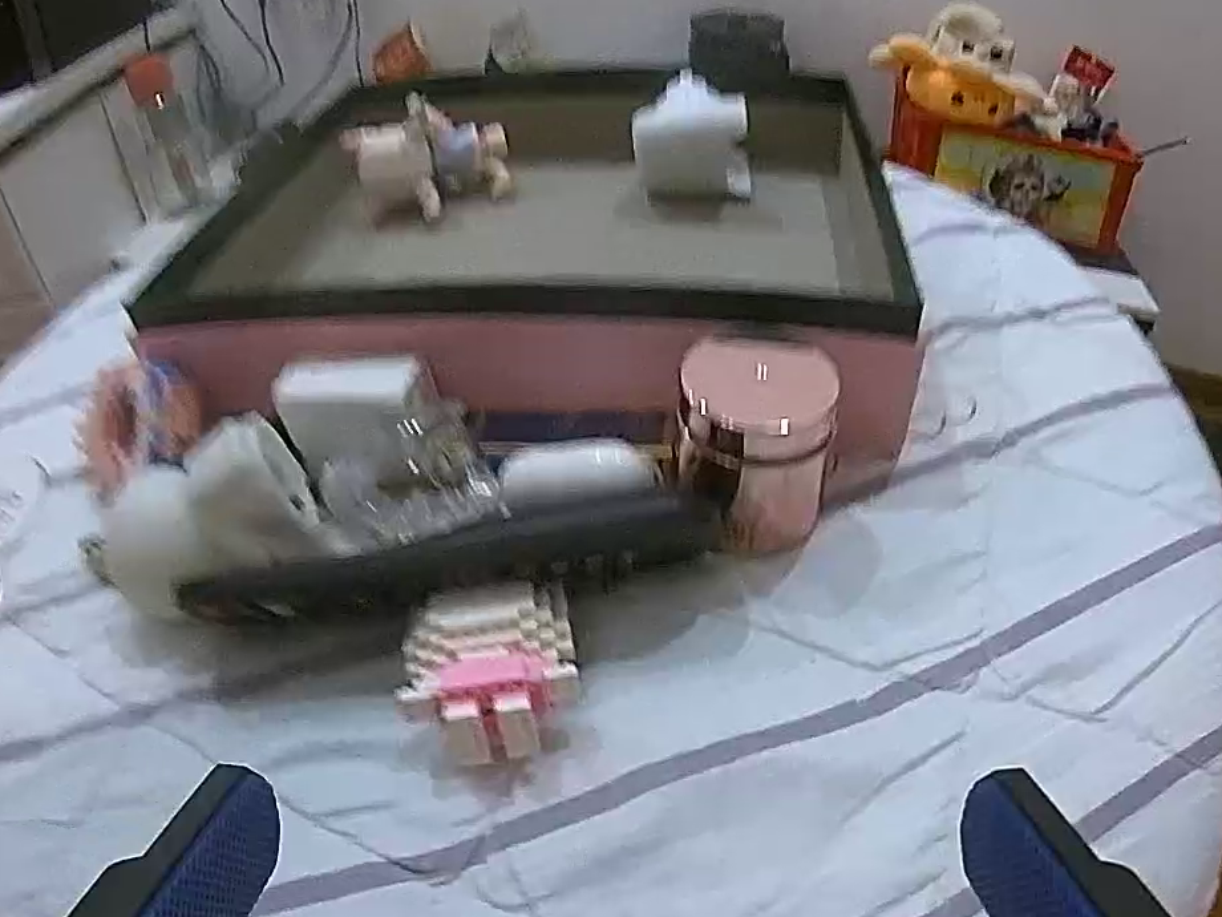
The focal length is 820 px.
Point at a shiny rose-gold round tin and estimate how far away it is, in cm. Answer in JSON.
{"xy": [753, 443], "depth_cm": 20.9}
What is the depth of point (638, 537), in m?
0.206
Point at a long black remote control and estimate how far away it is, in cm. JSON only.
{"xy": [445, 565], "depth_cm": 20.5}
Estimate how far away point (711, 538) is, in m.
0.222
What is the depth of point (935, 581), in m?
0.226
